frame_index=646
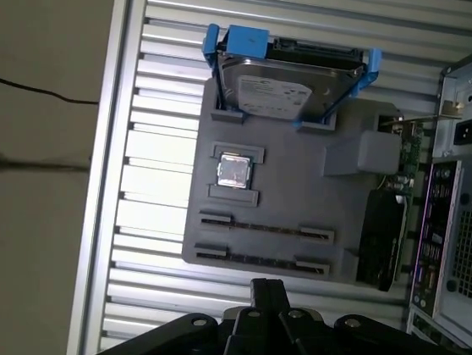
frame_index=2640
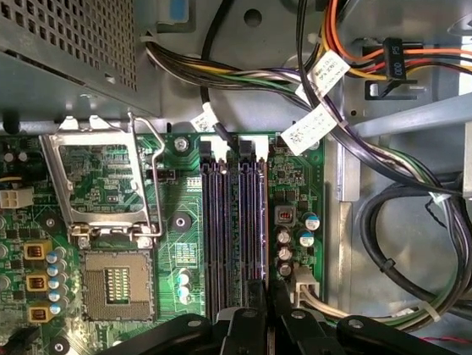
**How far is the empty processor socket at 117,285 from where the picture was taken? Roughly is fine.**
19 centimetres

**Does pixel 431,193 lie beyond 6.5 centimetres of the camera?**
yep

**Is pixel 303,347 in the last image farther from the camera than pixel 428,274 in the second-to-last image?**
nope

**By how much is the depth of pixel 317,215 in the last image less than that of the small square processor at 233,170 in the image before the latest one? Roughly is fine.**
17 centimetres

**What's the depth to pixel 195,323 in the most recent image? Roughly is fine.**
10 centimetres

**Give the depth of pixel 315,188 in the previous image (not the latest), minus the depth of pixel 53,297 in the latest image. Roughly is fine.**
18 centimetres

